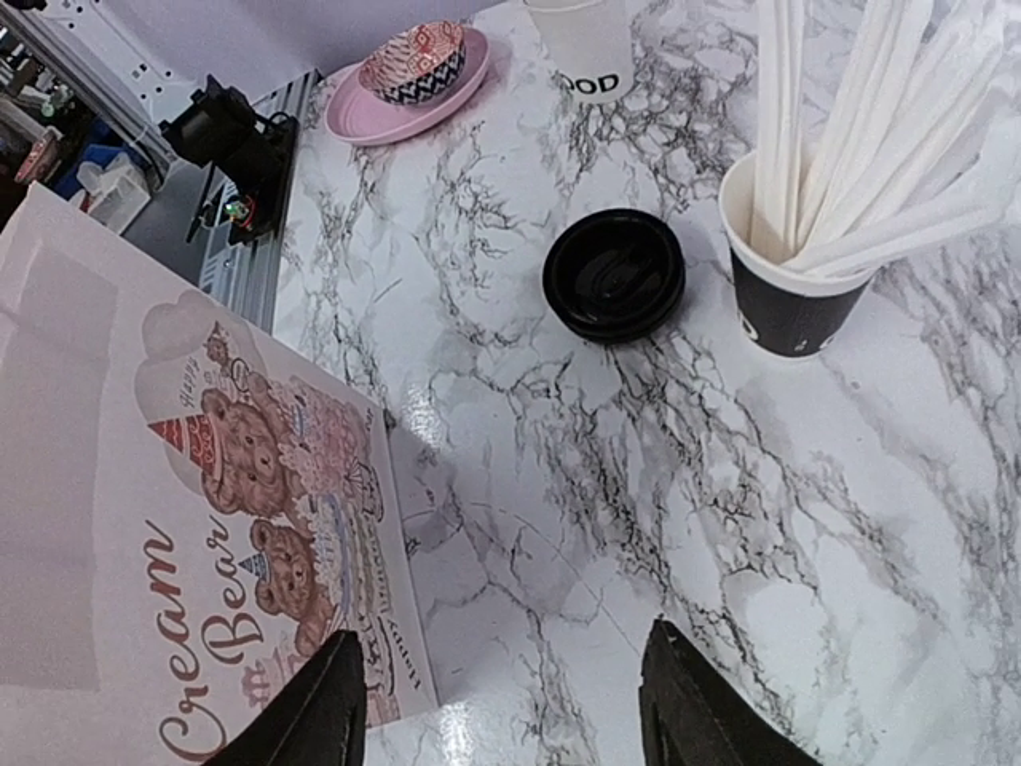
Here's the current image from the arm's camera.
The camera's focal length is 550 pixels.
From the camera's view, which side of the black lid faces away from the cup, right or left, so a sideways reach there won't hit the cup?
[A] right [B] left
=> [B]
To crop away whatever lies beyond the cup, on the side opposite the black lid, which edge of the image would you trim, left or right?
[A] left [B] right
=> [B]
